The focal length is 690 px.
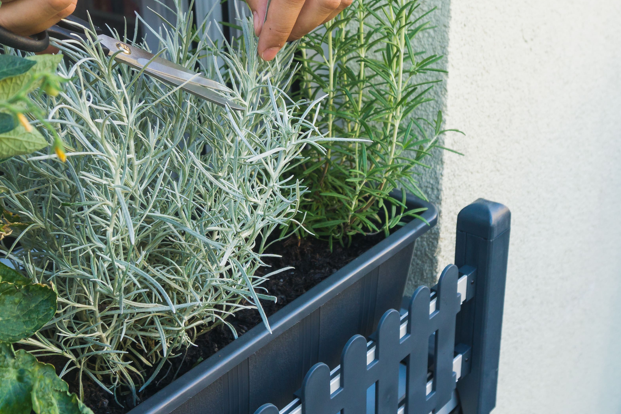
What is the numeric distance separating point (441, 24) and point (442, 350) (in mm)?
302

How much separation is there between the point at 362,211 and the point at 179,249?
21cm

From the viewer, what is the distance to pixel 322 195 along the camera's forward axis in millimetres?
626

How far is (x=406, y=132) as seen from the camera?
604mm

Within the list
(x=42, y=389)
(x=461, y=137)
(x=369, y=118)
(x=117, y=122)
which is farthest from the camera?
(x=461, y=137)

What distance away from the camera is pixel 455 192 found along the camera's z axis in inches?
28.8

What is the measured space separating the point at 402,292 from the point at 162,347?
29 centimetres

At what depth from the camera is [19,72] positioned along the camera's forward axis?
28cm

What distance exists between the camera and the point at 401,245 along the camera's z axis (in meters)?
0.60

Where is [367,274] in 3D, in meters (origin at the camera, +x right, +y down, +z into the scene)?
(0.05, 0.06, 0.58)

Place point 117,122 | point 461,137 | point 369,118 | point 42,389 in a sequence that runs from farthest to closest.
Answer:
1. point 461,137
2. point 369,118
3. point 117,122
4. point 42,389

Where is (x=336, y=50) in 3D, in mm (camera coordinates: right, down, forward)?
(22, -136, 596)

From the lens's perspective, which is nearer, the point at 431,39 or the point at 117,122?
the point at 117,122

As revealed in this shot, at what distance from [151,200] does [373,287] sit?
242 millimetres

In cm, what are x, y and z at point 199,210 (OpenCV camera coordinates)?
(-8, 0, 49)

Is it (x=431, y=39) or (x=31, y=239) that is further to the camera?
(x=431, y=39)

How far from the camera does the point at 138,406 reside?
0.41 m

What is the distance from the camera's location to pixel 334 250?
2.03 ft

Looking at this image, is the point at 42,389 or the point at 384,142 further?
the point at 384,142

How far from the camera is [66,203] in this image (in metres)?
0.42

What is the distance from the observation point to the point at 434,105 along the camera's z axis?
68 cm

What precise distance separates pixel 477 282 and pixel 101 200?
40 centimetres

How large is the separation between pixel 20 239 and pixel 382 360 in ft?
0.95
